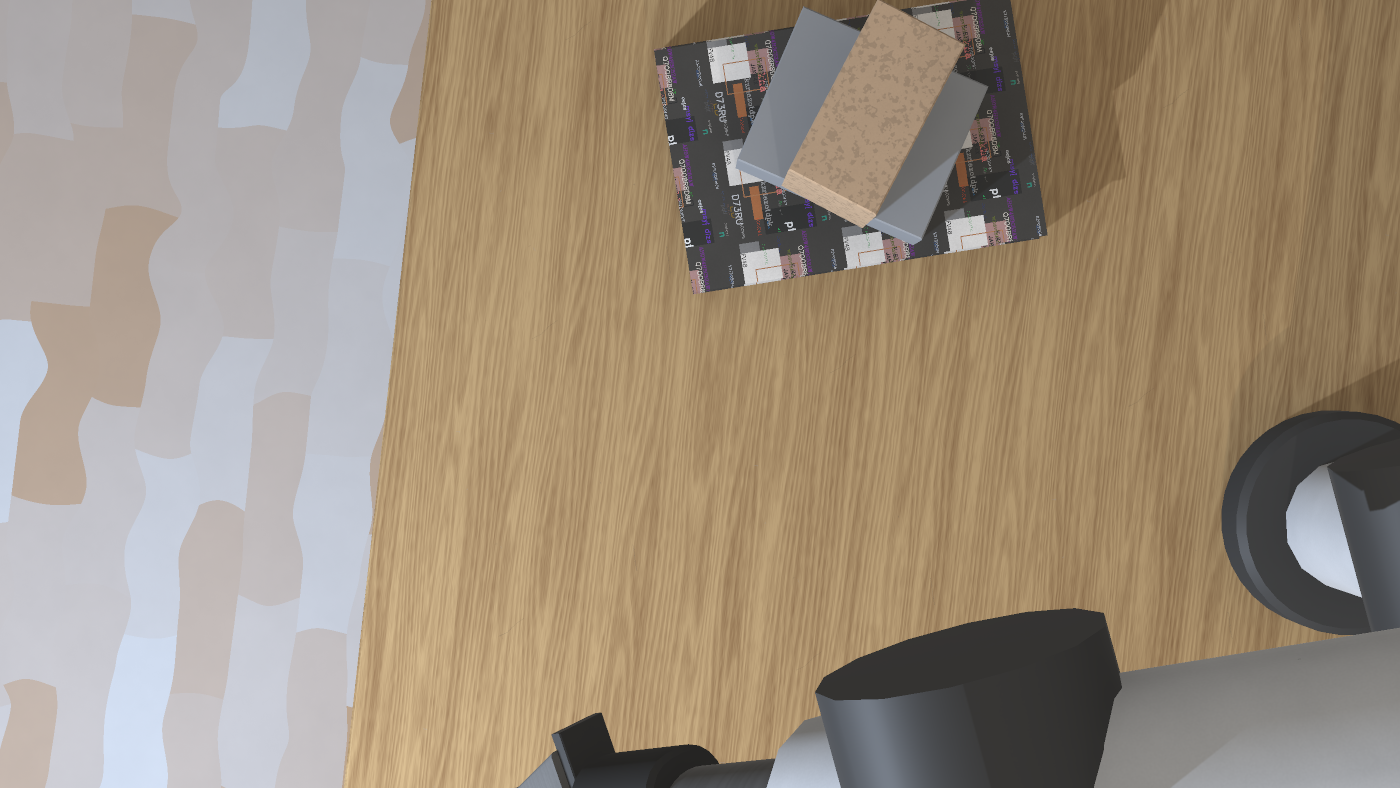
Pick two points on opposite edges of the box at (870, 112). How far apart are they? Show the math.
Real size: about 4.6 cm
Edges: (829, 91), (916, 137)
Apparent size = sqrt((916 - 829)^2 + (137 - 91)^2) = 98 px
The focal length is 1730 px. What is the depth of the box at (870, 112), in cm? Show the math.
Depth = focal length * real size / apparent size = 1730 * 4.6 / 98 = 81.2 cm
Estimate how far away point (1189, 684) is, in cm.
50.0
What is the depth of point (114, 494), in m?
1.656
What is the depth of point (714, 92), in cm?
92.9
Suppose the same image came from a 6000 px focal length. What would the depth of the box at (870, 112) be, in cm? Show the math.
Depth = focal length * real size / apparent size = 6000 * 4.6 / 98 = 281.6 cm
